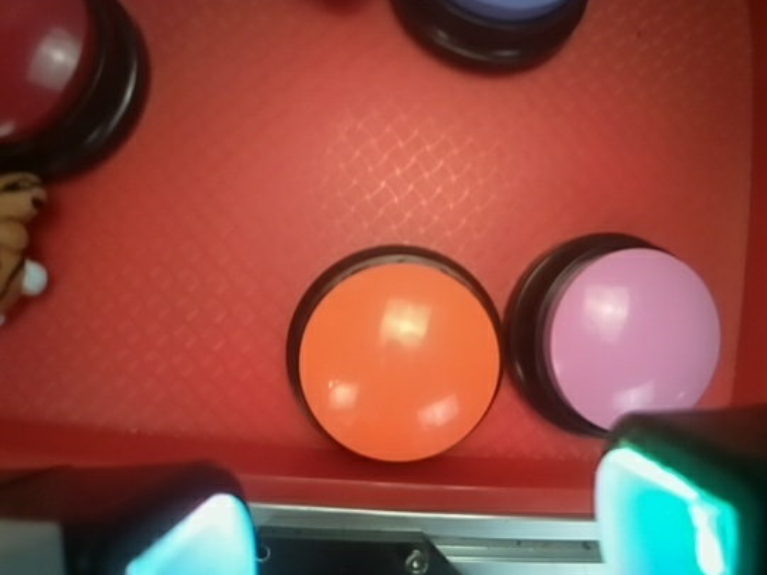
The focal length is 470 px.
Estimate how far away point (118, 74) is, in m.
0.170
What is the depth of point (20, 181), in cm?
16.3
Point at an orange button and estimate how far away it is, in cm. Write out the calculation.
Pixel: (399, 350)
Edge pixels: (394, 252), (394, 460)
Span in the image = 460 - 252 = 208 px
Real span ≈ 7.6 cm
Depth = focal length * real span / span in the image = 470 * 7.6 / 208 = 17.2 cm
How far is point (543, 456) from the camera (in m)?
0.209
